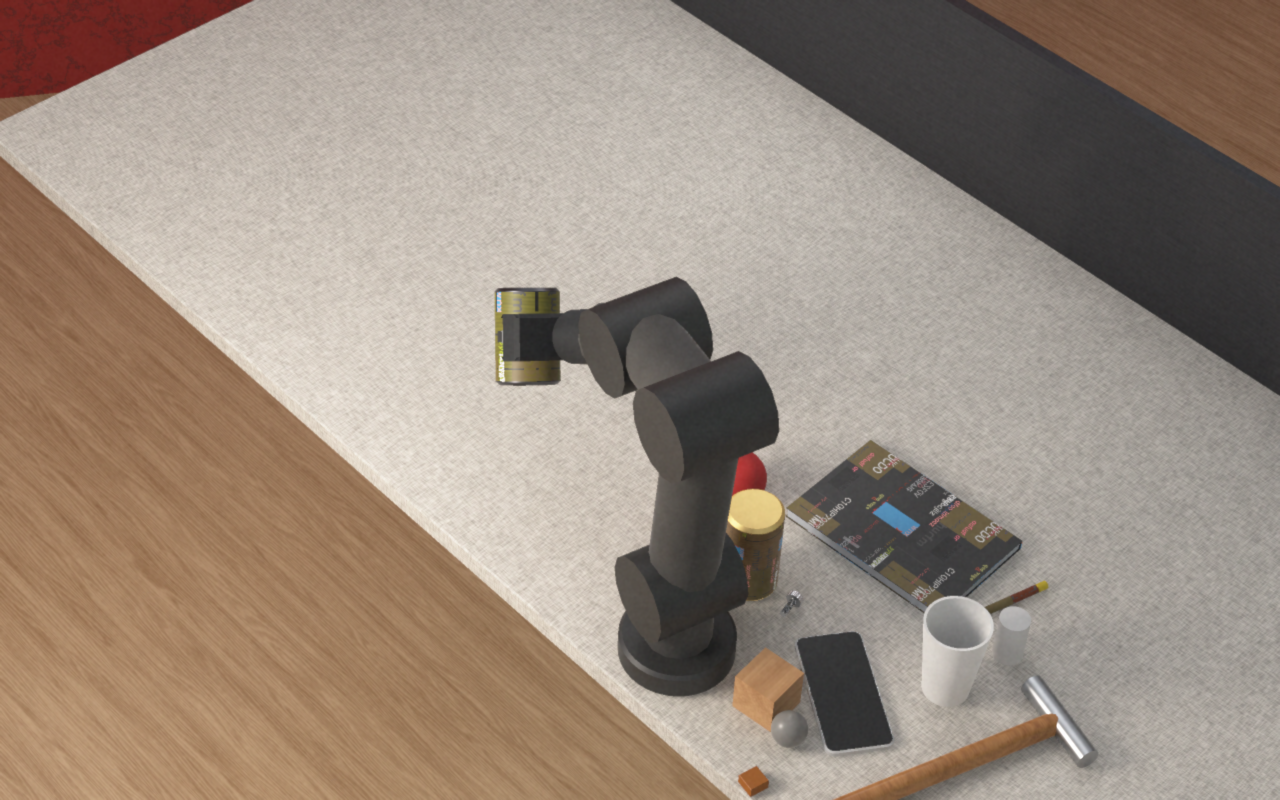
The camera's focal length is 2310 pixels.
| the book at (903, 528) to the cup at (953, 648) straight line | 0.27 meters |
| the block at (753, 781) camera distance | 2.41 meters |
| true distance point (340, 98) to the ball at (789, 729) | 1.23 meters |
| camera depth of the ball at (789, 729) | 2.43 meters |
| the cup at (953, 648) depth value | 2.42 meters |
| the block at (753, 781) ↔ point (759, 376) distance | 0.46 meters |
